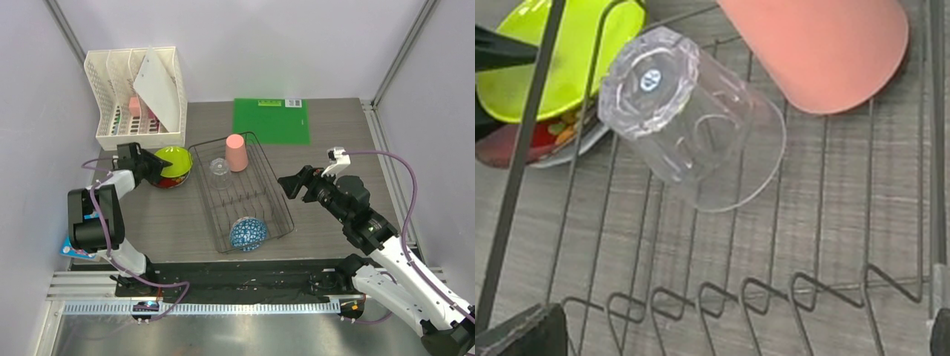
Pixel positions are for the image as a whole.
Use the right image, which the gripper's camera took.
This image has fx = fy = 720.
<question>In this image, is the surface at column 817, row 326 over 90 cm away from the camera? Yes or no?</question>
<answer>No</answer>
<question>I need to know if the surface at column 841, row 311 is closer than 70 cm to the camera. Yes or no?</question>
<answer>Yes</answer>
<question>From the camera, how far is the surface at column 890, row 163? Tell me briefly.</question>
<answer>It's about 41.5 cm away.</answer>
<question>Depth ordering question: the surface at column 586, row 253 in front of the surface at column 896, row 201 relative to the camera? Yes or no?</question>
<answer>No</answer>
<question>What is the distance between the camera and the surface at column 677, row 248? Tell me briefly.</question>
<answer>About 48.0 cm from the camera.</answer>
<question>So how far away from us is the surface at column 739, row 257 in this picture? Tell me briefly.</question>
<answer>44.8 cm.</answer>
